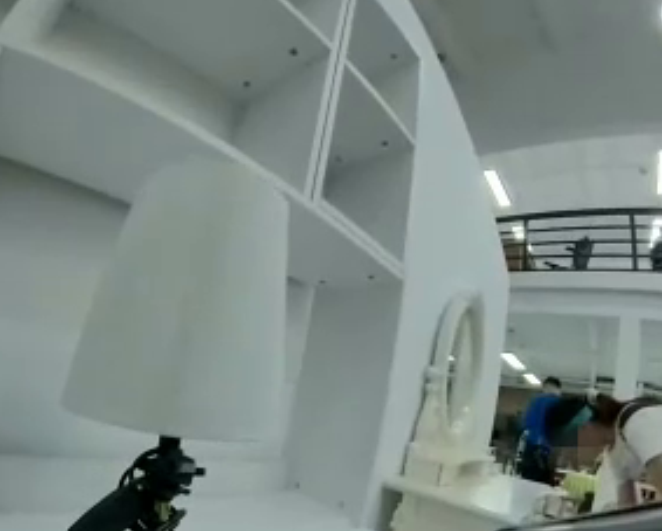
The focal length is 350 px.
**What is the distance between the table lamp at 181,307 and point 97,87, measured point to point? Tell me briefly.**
Roughly 28.5 cm in a straight line.

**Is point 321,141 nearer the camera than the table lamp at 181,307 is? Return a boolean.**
False

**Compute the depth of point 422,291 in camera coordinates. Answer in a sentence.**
The camera is 128.5 cm from point 422,291.

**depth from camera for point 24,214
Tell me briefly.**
42.4 cm, roughly.

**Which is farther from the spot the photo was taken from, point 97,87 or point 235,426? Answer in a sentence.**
Point 97,87 sits farther back.

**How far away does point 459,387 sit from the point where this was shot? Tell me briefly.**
Maybe 158.0 cm.

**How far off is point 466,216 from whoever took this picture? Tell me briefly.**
174.4 cm.

